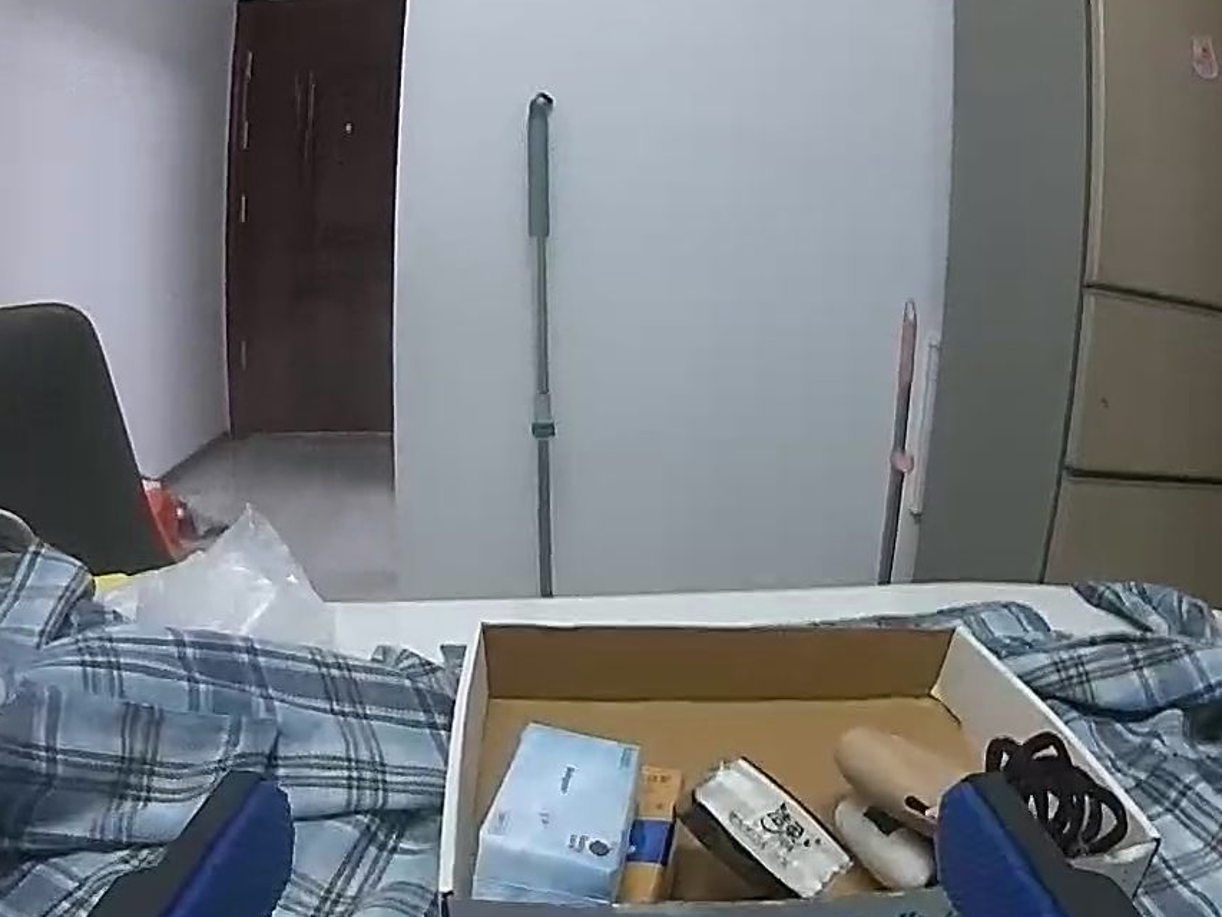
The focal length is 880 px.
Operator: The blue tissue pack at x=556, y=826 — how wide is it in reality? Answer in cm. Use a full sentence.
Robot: In reality, the blue tissue pack at x=556, y=826 is 4.2cm wide.
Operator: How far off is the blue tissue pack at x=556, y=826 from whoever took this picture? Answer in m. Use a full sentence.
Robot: The blue tissue pack at x=556, y=826 is at a depth of 0.252m.
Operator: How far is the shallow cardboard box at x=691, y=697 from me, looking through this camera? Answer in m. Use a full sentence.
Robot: Looking through the camera, the shallow cardboard box at x=691, y=697 is about 0.417m away.
